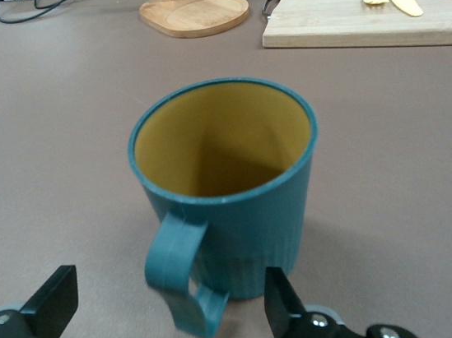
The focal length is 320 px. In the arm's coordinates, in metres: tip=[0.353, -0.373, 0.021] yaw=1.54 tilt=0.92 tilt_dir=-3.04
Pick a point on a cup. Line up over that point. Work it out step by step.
Cup: pixel (220, 152)
Going straight down, the gripper lands at: (182, 308)
Gap right in the image ~ 0.034 m
Gap up in the image ~ 0.062 m
Image right, in the arm's axes = (cos(yaw), sin(yaw)) = (cos(1.54), sin(1.54)) = (0.031, 1.000)
Image up, in the arm's axes = (-sin(yaw), cos(yaw)) = (-1.000, 0.031)
Move = gap right * image right + gap up * image up = 0.034 * (0.031, 1.000) + 0.062 * (-1.000, 0.031) = (-0.061, 0.036) m
New position = tip + move = (0.353, -0.373) + (-0.061, 0.036) = (0.292, -0.337) m
Length of the move = sqrt((-0.061)**2 + 0.036**2) = 0.071 m
Lined up before moving (within 0.02 m)? 0.071 >= 0.02, so no
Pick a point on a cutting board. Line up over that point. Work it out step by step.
Cutting board: pixel (321, 12)
Going straight down, the gripper lands at: (182, 308)
Gap right in the image ~ 0.178 m
Gap up in the image ~ 0.341 m
Image right, in the arm's axes = (cos(yaw), sin(yaw)) = (cos(1.54), sin(1.54)) = (0.031, 1.000)
Image up, in the arm's axes = (-sin(yaw), cos(yaw)) = (-1.000, 0.031)
Move = gap right * image right + gap up * image up = 0.178 * (0.031, 1.000) + 0.341 * (-1.000, 0.031) = (-0.335, 0.189) m
New position = tip + move = (0.353, -0.373) + (-0.335, 0.189) = (0.018, -0.184) m
Length of the move = sqrt((-0.335)**2 + 0.189**2) = 0.385 m
Lined up before moving (within 0.02 m)? 0.385 >= 0.02, so no
